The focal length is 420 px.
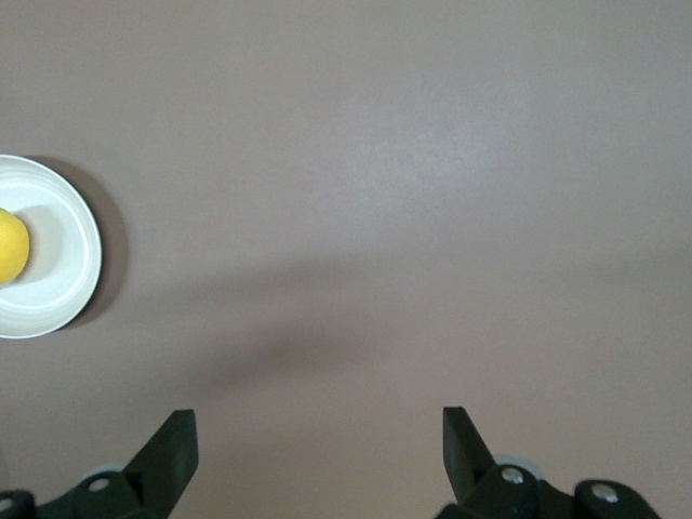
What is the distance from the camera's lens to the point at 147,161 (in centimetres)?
46.2

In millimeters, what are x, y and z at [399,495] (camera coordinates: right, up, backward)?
(62, -285, -506)

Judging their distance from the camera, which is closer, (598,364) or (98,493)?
(98,493)

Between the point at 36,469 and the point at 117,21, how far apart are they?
20.95 inches

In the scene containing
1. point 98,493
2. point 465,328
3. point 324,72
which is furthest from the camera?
point 465,328

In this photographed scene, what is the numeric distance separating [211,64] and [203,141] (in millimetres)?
82

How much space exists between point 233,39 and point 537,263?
0.42m

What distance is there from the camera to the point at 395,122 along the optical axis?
0.45 metres

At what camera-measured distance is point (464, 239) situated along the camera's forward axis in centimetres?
46.9

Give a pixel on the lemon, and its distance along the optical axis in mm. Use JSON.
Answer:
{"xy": [9, 247], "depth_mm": 432}

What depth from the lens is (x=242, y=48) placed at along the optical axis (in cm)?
44.7

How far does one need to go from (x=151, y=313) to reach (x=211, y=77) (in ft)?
0.90

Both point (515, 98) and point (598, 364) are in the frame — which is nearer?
point (515, 98)

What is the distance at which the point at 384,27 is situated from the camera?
1.454 ft

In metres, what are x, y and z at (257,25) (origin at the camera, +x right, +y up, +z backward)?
(-0.097, 0.252, -0.444)

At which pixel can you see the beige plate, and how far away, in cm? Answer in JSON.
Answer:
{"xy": [60, 285], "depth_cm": 47.0}

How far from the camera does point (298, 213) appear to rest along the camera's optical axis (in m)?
0.47

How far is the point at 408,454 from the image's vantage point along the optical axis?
499 millimetres

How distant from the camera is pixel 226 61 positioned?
0.45 m
